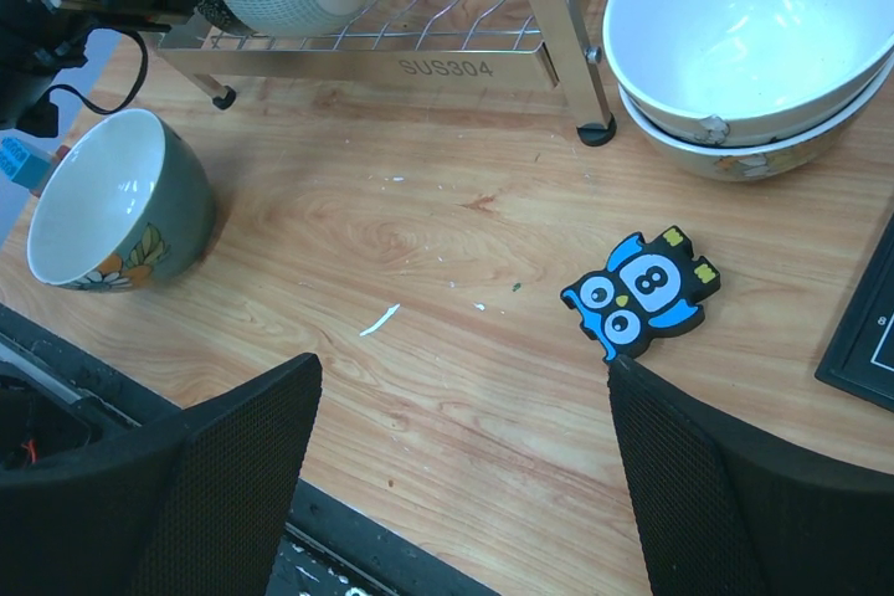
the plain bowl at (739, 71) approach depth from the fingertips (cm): 17
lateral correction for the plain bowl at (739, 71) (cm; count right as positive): 13
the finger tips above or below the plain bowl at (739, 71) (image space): below
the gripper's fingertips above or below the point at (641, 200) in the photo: below
